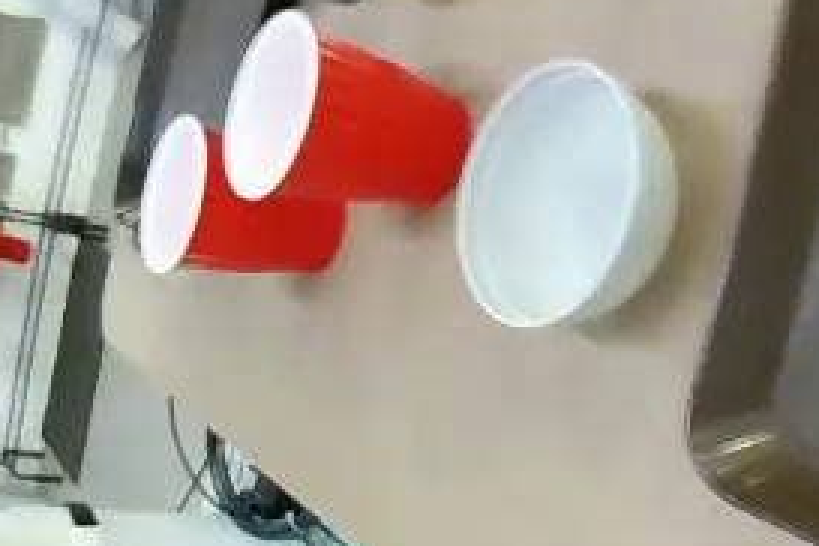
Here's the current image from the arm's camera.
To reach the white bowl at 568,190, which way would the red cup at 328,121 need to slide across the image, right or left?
right
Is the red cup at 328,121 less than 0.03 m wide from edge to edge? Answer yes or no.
no
